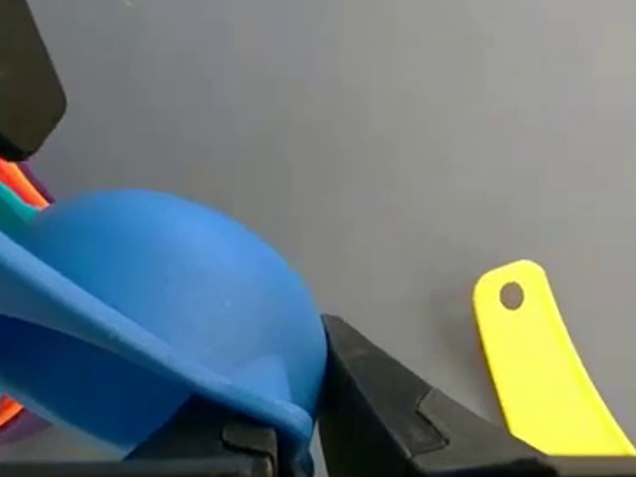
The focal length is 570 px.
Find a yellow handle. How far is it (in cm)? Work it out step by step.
Position in the image: (540, 358)
Edges: (496, 397), (579, 355)
Size in the image = sqrt((579 - 496)^2 + (397 - 355)^2) = 93 px
Physical size ≈ 3.4 cm
Distance from the camera = focal length * physical size / size in the image = 570 * 3.4 / 93 = 20.8 cm
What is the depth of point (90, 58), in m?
0.244
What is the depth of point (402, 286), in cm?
21.4
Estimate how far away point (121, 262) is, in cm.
7.5
